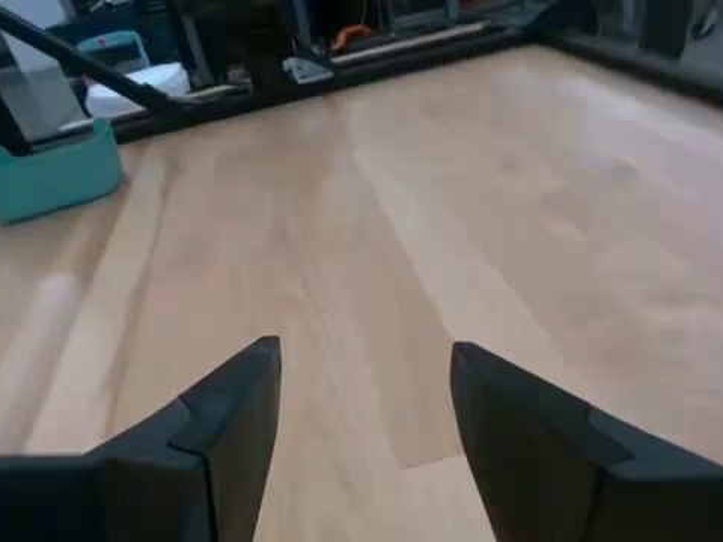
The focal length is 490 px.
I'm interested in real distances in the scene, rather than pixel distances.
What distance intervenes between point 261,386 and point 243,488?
1.6 cm

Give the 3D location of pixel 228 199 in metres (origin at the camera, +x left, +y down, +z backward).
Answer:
(0.125, -0.067, -0.445)

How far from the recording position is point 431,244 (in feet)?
1.108

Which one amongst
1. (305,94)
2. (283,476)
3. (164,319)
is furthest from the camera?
(305,94)

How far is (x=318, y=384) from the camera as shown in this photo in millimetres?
252

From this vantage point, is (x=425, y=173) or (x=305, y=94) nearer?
(x=425, y=173)

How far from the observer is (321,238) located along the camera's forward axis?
365 millimetres

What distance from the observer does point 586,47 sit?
1.943 feet

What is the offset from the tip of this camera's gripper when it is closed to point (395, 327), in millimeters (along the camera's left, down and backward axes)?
(-17, 13, -168)

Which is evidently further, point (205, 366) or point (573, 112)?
point (573, 112)

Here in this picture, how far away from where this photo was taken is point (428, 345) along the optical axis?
0.866ft

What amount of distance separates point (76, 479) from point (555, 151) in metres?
0.440

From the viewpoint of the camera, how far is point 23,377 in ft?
0.947

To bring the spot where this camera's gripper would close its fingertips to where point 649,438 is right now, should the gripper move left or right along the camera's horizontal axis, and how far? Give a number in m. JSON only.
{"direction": "right", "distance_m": 0.037}

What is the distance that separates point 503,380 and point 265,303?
243 mm

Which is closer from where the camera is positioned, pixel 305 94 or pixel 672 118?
pixel 672 118

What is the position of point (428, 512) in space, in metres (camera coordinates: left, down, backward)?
(-0.026, 0.095, -0.192)

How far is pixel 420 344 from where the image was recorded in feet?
0.868

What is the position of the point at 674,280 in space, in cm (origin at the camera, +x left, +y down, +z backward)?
(-16.9, 0.5, -27.6)

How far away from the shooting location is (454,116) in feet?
1.693

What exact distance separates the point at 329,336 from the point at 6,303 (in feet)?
0.898

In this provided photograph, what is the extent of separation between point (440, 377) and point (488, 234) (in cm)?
12.9

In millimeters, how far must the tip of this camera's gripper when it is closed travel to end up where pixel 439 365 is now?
150

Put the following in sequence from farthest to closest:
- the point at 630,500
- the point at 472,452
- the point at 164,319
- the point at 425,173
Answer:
1. the point at 425,173
2. the point at 164,319
3. the point at 472,452
4. the point at 630,500

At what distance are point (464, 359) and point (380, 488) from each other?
127mm

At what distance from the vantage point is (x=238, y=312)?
310 mm

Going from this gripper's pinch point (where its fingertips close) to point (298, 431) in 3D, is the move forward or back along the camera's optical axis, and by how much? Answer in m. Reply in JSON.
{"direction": "forward", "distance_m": 0.121}
